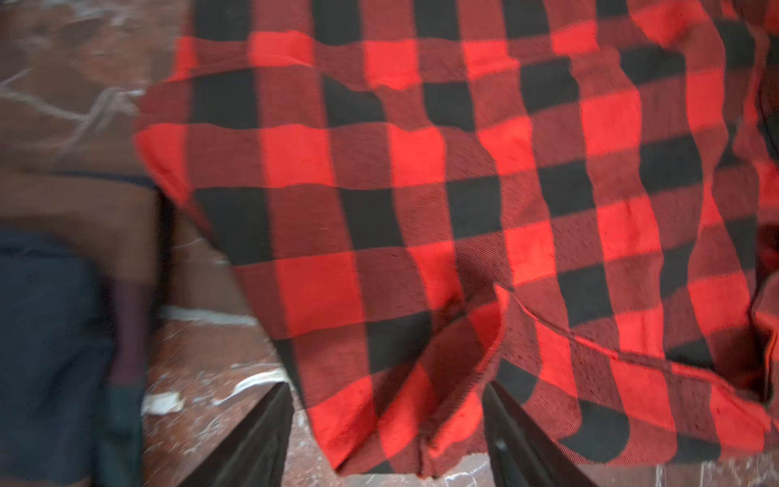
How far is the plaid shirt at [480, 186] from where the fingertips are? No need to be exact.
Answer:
6 in
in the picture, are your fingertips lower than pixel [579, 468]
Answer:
no
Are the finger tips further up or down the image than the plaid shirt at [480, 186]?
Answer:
down
